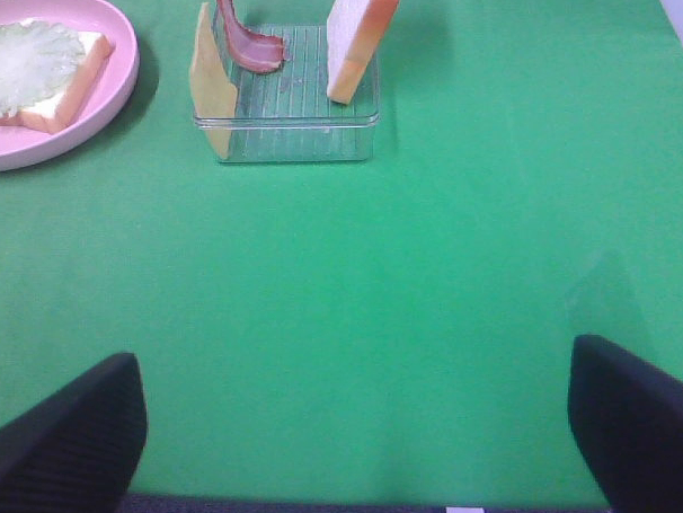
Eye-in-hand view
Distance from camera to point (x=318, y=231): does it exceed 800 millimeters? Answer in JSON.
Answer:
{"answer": false}
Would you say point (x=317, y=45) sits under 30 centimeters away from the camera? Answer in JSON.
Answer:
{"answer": false}
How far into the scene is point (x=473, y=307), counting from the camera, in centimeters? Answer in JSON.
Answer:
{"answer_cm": 36.5}
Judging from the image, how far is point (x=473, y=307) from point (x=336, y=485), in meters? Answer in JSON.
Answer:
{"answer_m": 0.137}
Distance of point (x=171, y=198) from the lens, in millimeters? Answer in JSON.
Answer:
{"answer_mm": 419}
